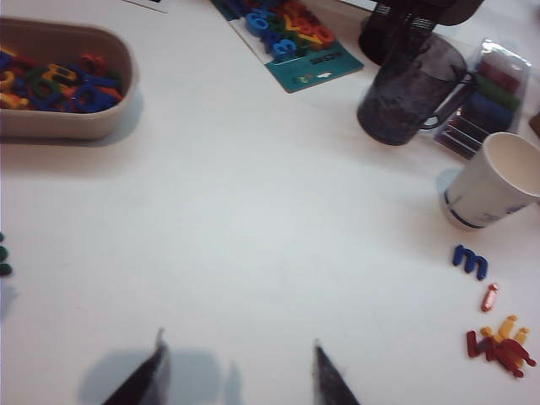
required lateral move for the white paper cup:
Right
the dark mug separation from fingertips:
35.0 cm
